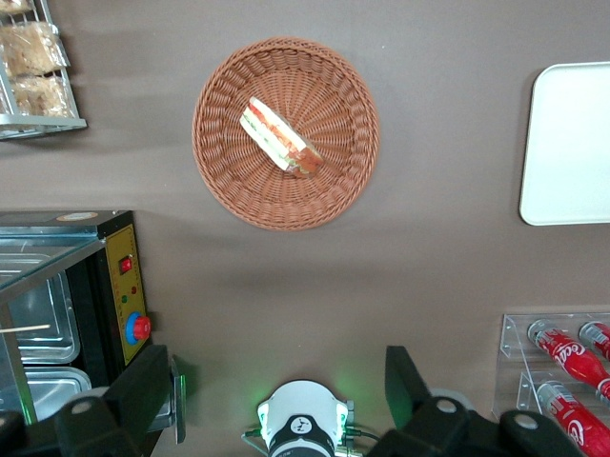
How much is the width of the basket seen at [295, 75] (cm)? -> ~29.0 cm
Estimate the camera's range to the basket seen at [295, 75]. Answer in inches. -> ~23.3 in
